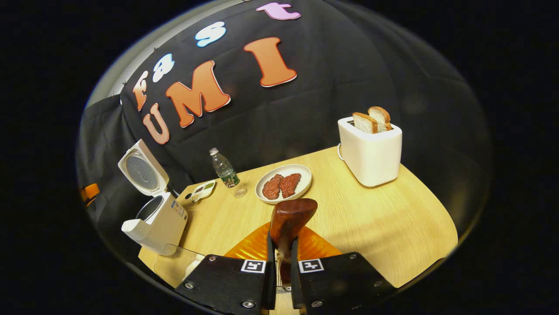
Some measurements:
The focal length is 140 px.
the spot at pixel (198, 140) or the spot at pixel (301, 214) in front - The spot at pixel (301, 214).
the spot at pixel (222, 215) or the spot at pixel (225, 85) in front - The spot at pixel (222, 215).
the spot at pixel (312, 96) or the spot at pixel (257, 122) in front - The spot at pixel (312, 96).
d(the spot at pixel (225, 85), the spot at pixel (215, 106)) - 12.1 cm.
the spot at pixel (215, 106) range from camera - 56.3 cm.
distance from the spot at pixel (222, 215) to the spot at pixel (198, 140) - 49.5 cm.
